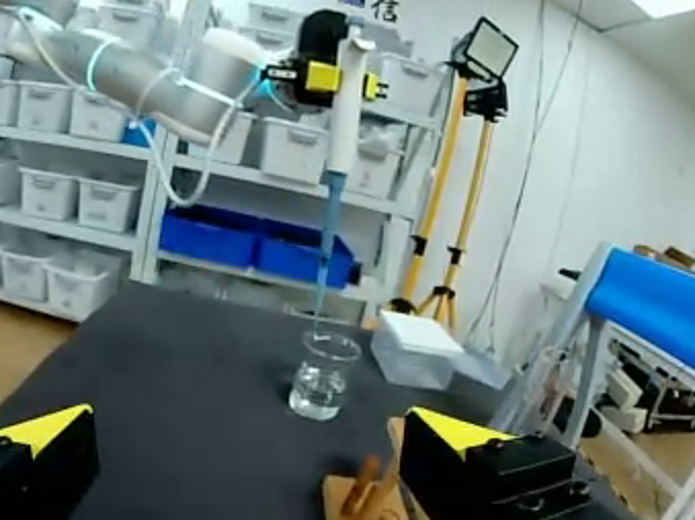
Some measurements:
Q1. What's the camera's distance to pixel (532, 84)?
A1. ~8 feet

Q2. Pixel (124, 160) is how far from the camera?
A2. ~7 feet

Q3. How far away does pixel (429, 283) sit from the point where this was shot?
A3. ~8 feet

Q4. Please estimate how far pixel (300, 299) lies from the pipette at (339, 130).
A4. ~6 feet

Q5. Between pixel (501, 41) and pixel (124, 160), how far is it?
A5. ~7 feet

Q6. Tell me if pixel (203, 355) is nearer to the camera than 3 feet. True or false?
A6. True

Q7. Camera-to-pixel (417, 74) range?
A7. ~6 feet

